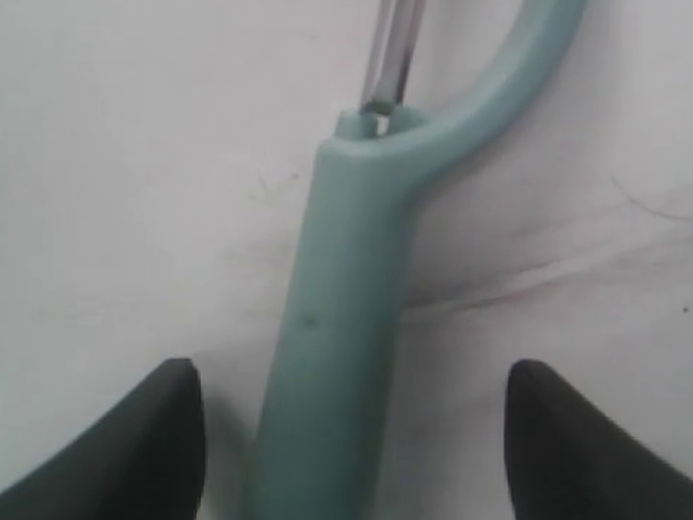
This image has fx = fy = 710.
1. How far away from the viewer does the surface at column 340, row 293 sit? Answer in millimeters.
108 mm
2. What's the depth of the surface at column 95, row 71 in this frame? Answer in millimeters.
113 mm
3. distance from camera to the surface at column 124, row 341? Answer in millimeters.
125 mm
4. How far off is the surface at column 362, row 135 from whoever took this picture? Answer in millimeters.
108 mm
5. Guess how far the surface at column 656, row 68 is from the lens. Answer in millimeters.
114 mm
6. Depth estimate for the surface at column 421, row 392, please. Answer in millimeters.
130 mm
